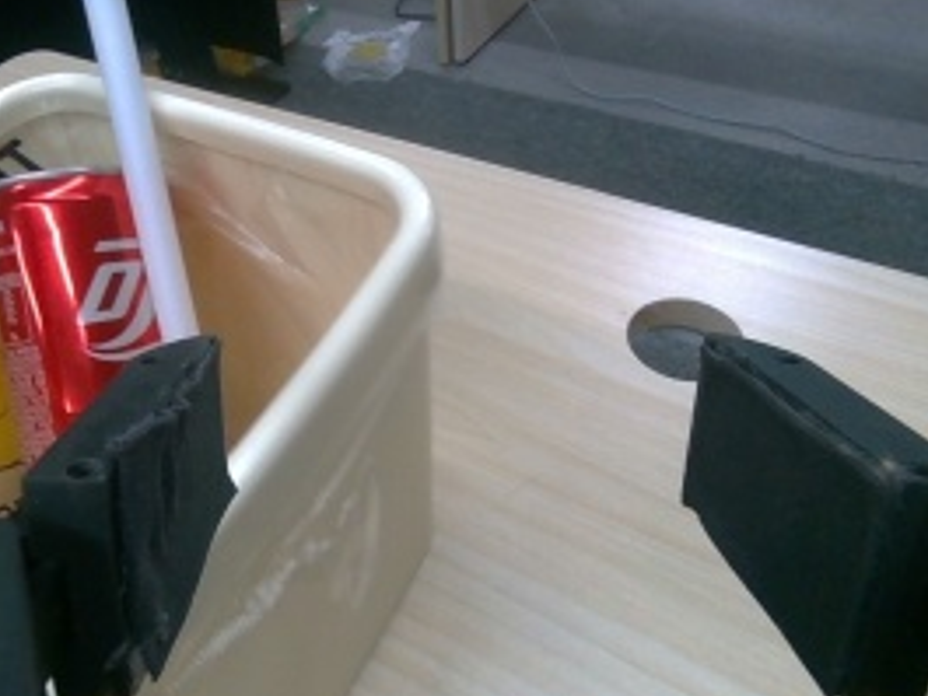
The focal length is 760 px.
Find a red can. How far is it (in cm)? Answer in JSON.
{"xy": [57, 225], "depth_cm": 21.2}
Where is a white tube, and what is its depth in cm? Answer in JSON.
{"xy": [106, 15], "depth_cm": 21.1}
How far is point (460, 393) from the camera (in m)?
0.331
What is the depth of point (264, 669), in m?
0.174
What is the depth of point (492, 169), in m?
0.443
